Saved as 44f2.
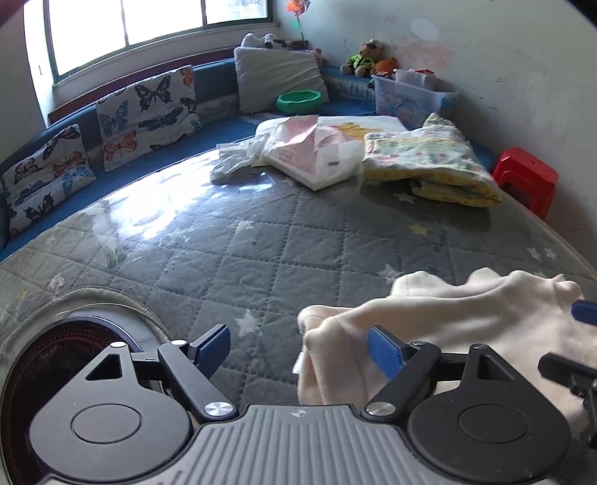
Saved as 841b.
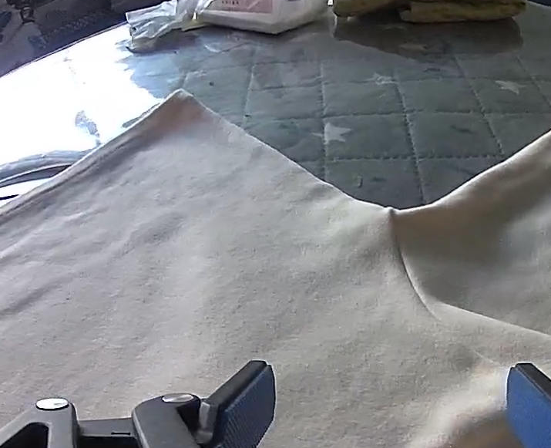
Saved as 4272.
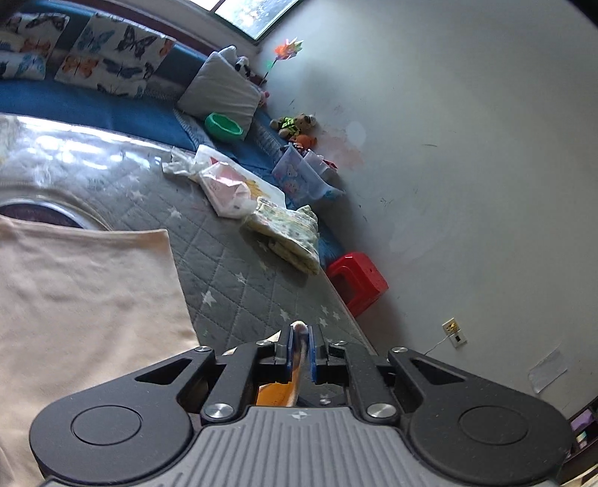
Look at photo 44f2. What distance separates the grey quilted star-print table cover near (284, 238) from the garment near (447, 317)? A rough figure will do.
Around 16 cm, point to point.
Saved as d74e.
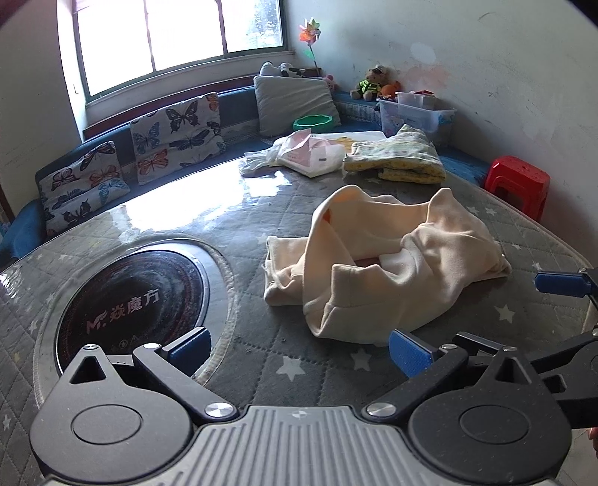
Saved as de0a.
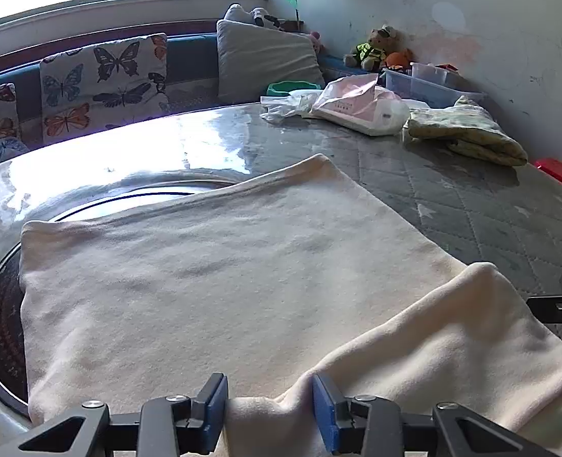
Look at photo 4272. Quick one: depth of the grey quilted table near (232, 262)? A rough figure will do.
I'd say 46 cm.
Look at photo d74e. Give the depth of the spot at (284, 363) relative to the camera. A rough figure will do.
Maybe 22 cm.
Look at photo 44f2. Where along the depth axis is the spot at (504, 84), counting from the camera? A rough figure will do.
The depth is 88 cm.
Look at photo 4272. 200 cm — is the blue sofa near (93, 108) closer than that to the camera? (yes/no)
Yes.
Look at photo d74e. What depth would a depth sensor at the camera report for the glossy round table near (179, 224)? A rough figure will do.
About 41 cm from the camera.
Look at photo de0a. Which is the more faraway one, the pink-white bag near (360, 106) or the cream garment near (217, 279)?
The pink-white bag is farther.
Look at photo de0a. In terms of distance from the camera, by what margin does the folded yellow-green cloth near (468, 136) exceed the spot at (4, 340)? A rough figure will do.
31 cm, approximately.
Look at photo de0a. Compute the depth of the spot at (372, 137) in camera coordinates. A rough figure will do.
It's roughly 51 cm from the lens.
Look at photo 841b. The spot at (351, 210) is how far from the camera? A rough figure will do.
Roughly 27 cm.
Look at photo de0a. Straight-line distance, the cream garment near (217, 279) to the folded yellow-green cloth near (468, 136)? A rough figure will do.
Straight line: 43 cm.
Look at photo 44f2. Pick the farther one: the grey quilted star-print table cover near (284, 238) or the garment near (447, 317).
The grey quilted star-print table cover is further.
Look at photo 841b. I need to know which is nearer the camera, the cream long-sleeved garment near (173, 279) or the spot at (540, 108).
The cream long-sleeved garment near (173, 279), I think.
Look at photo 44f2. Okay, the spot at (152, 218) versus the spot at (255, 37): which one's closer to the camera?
The spot at (152, 218), by the look of it.
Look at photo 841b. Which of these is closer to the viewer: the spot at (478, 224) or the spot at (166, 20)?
The closer one is the spot at (478, 224).
